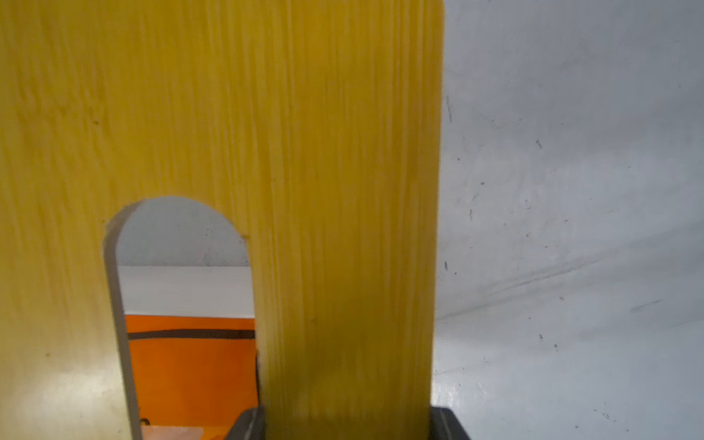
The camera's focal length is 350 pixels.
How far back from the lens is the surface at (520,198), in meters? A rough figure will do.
About 0.20 meters.
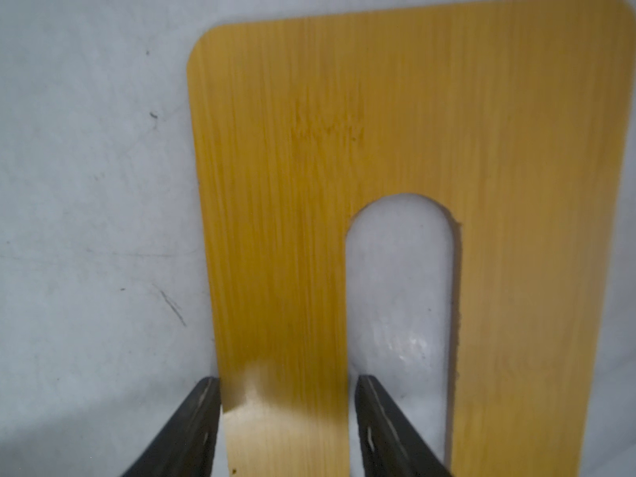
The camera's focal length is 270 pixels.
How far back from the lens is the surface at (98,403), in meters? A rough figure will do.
About 0.09 meters.
